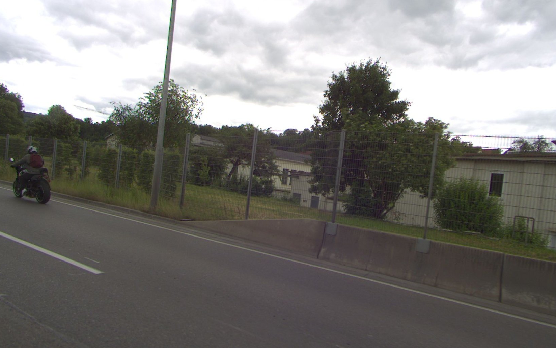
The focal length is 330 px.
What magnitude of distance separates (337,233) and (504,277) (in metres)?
3.21

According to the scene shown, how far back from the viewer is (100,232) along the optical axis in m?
7.40

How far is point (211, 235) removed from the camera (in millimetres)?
8853

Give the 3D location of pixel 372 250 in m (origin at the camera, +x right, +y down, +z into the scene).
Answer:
(2.02, 1.57, 6.98)

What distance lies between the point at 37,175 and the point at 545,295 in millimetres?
13011

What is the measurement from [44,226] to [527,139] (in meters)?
9.79

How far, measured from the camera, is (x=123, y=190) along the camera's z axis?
42.6 feet

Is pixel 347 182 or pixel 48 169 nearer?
pixel 48 169

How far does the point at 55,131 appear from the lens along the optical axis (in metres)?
61.8

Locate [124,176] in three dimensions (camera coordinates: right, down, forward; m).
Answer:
(-7.01, 0.14, 15.52)

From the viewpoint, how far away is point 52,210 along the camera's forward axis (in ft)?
31.3

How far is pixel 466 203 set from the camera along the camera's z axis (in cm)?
1183

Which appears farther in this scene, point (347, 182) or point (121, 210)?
point (347, 182)

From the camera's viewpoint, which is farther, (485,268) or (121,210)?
(121,210)

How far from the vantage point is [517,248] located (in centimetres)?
968

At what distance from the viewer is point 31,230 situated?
6.80 metres

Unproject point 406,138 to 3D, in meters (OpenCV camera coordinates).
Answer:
(5.56, -1.46, 14.31)

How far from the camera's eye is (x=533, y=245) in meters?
10.6

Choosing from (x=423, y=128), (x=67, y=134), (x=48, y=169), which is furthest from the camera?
(x=67, y=134)

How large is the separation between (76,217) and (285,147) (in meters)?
5.84

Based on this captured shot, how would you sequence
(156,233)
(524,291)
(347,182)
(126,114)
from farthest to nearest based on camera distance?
(126,114) > (347,182) > (156,233) > (524,291)

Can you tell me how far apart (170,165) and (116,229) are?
19.9ft

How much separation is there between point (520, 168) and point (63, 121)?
2727 inches
